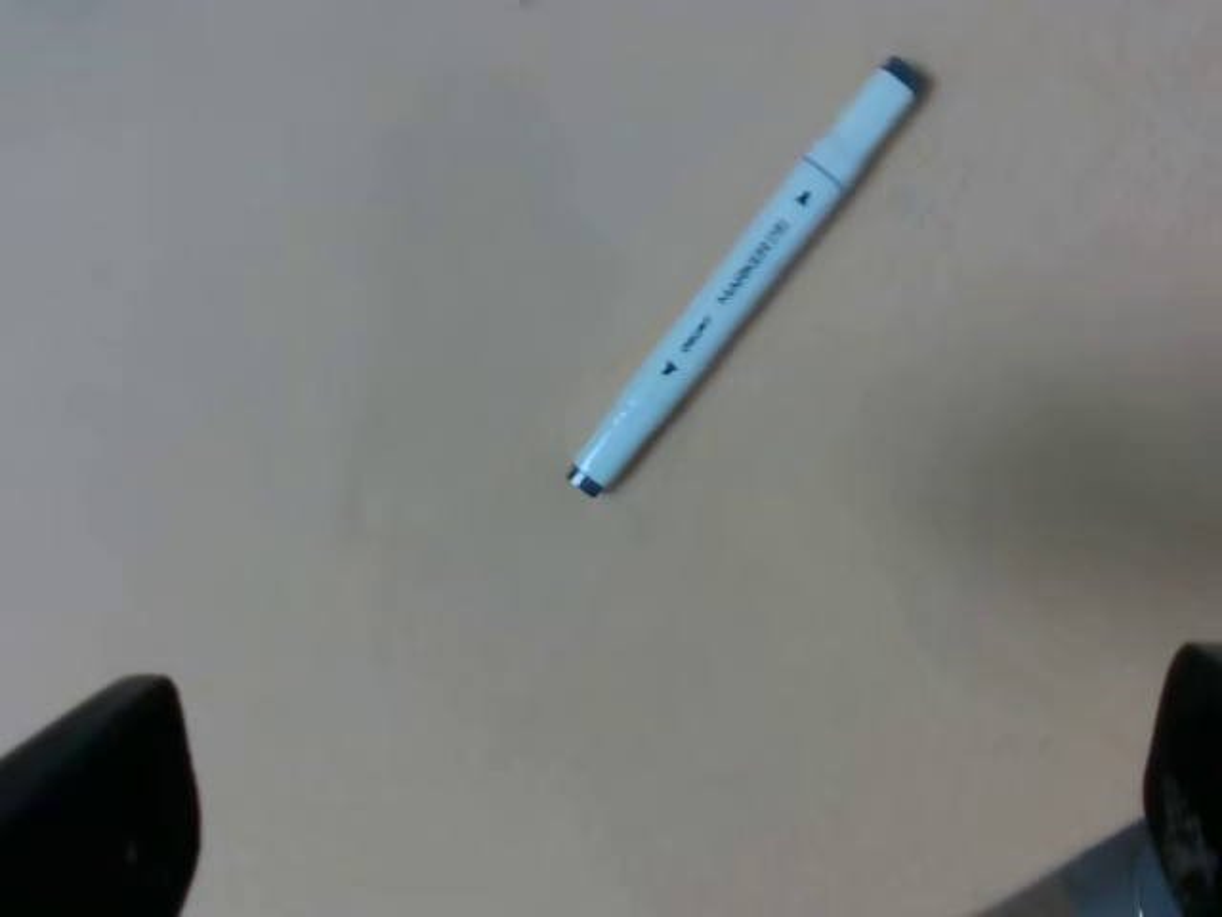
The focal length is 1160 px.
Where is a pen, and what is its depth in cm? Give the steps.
Pixel: (745, 277)
Endpoints: (577, 486), (914, 66)
Apparent size = sqrt((914 - 577)^2 + (486 - 66)^2) = 538 px
Real size ≈ 15.2 cm
Depth = focal length * real size / apparent size = 1160 * 15.2 / 538 = 32.8 cm
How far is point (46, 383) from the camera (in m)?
0.372
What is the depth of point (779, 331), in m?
0.343
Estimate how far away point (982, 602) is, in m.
0.342
